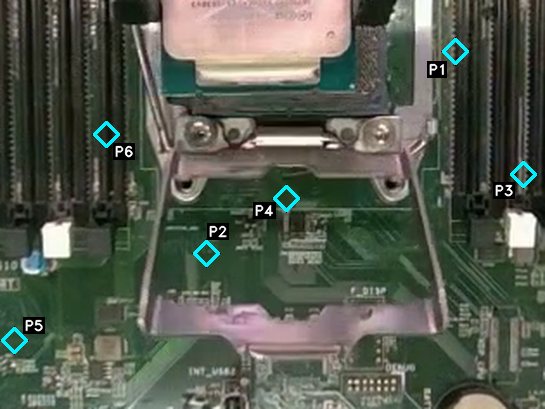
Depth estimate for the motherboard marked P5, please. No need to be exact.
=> around 19cm
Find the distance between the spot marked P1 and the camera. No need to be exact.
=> around 18cm
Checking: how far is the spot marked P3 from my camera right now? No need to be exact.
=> around 18cm
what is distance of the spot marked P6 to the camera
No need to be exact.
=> around 18cm
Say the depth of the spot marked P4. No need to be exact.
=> around 19cm
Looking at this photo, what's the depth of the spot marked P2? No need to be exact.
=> around 19cm
